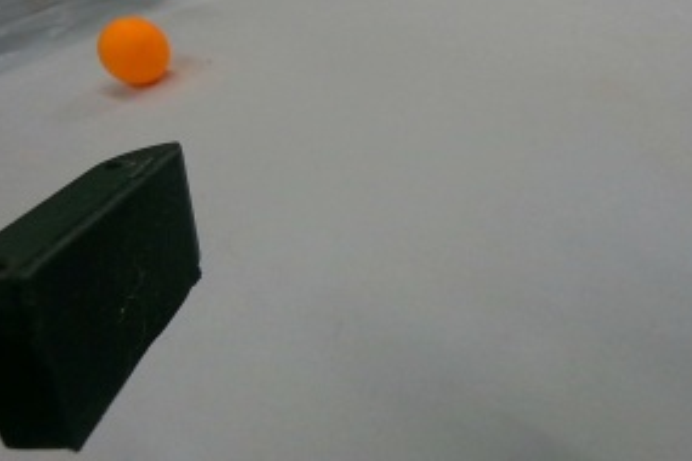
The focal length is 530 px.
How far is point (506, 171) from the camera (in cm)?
22.2
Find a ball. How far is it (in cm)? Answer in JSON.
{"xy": [132, 52], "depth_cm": 31.1}
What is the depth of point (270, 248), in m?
0.200
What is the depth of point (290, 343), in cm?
16.5
